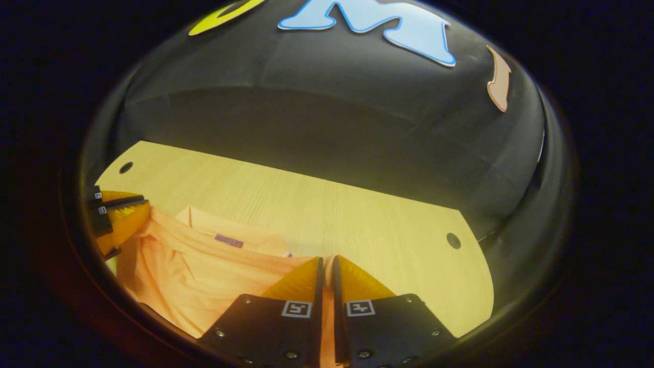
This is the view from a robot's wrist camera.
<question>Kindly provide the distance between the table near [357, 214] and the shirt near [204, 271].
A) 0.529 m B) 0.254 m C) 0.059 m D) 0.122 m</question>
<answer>B) 0.254 m</answer>
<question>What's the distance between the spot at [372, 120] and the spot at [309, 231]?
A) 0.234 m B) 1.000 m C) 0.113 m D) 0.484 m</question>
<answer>A) 0.234 m</answer>
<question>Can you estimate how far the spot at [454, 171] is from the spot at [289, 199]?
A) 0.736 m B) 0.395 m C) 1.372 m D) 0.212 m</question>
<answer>B) 0.395 m</answer>
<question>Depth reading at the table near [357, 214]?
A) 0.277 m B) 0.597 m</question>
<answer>A) 0.277 m</answer>
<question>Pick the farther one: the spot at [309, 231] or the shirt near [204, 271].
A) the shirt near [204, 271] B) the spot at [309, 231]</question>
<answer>B) the spot at [309, 231]</answer>
